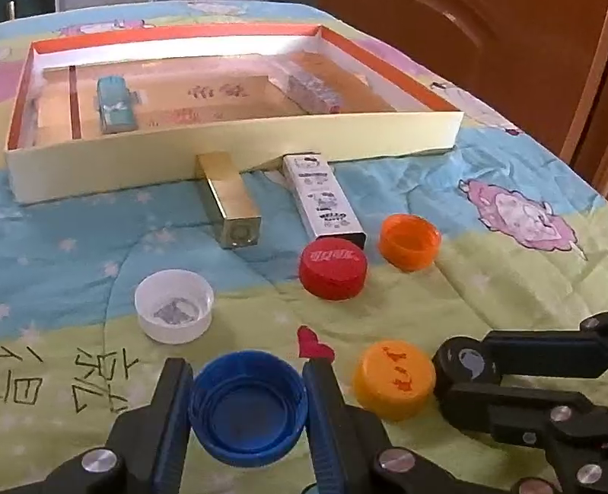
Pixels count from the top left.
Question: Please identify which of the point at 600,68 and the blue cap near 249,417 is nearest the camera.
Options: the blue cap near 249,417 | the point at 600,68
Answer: the blue cap near 249,417

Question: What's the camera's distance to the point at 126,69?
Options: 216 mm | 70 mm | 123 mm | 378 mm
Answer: 378 mm

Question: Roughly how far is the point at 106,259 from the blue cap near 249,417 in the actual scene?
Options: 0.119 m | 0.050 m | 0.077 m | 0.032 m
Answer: 0.119 m

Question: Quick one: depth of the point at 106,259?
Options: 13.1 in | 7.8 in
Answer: 7.8 in

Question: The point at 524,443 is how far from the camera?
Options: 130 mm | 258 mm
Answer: 130 mm

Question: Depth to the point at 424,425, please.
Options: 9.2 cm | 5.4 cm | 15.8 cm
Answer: 15.8 cm

